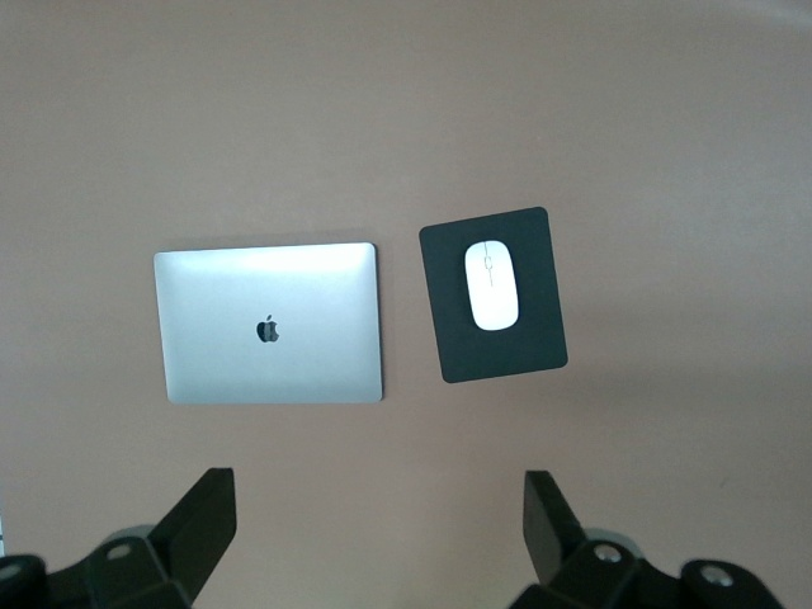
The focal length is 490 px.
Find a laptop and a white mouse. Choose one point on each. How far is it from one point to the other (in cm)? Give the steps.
Laptop: at (267, 324), depth ~ 66.1 cm
White mouse: at (489, 265), depth ~ 60.9 cm
Offset in the image plane ~ 29.9 cm
Depth offset = 66.1 - 60.9 = 5.2 cm
Straight-line distance = sqrt(offset in the image plane**2 + depth offset**2) = sqrt(29.9**2 + 5.2**2) = 30.3 cm
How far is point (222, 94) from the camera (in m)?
0.640
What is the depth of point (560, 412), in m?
0.647
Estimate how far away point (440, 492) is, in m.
0.674
